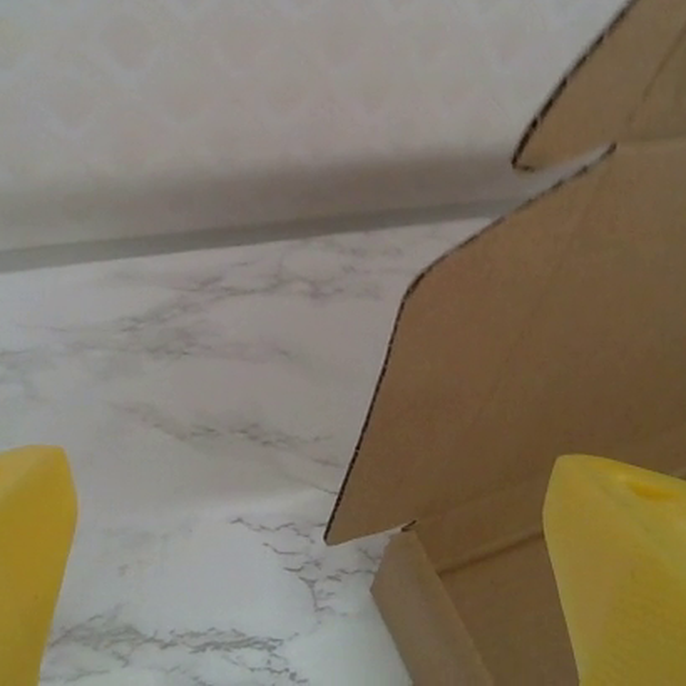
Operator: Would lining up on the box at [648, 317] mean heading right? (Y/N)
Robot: Y.
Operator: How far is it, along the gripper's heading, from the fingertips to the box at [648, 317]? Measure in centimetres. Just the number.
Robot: 10
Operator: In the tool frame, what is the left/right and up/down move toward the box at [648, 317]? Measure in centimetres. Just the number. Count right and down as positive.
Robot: 10, 4
